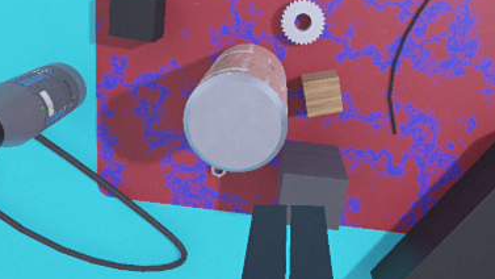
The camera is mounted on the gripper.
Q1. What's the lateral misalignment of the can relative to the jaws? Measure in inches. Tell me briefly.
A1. Roughly 1.3 in left for the can.

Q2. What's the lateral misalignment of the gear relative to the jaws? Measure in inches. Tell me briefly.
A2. Roughly 0.3 in right for the gear.

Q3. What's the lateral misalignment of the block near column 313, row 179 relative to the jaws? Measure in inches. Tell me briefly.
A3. Roughly 0.7 in right for the block near column 313, row 179.

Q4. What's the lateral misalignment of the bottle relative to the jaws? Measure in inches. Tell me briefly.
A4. Roughly 7.3 in left for the bottle.

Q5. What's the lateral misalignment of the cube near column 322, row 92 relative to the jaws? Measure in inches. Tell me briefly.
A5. Roughly 1.0 in right for the cube near column 322, row 92.

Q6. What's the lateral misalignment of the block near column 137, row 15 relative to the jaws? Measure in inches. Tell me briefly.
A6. Roughly 4.6 in left for the block near column 137, row 15.

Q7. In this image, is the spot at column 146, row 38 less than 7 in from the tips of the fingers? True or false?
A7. false

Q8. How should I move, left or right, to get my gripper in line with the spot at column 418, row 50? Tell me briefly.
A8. Right for the spot at column 418, row 50.

